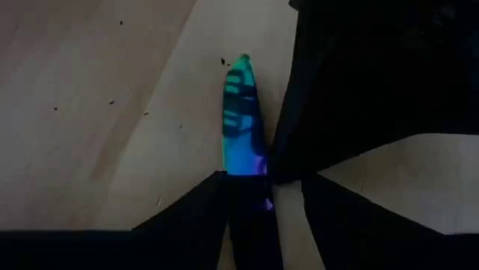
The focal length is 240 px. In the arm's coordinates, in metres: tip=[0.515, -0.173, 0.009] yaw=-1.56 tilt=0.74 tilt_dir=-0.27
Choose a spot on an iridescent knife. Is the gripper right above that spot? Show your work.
Iridescent knife: pixel (243, 123)
Where the gripper would land: (263, 179)
Offset right in the image: about -0.013 m
Offset up in the image: about 0.020 m
Image right, in the arm's axes = (cos(yaw), sin(yaw)) = (cos(-1.56), sin(-1.56)) = (0.011, -1.000)
Image up, in the arm's axes = (-sin(yaw), cos(yaw)) = (1.000, 0.011)
Move = offset right * image right + offset up * image up = -0.013 * (0.011, -1.000) + 0.020 * (1.000, 0.011) = (0.020, 0.013) m
Goal = tip + move = (0.515, -0.173) + (0.020, 0.013) = (0.535, -0.160) m
Length of the move = sqrt(0.020^2 + 0.013^2) = 0.024 m
Lined up (within 0.02 m)? 0.024 >= 0.02, so no
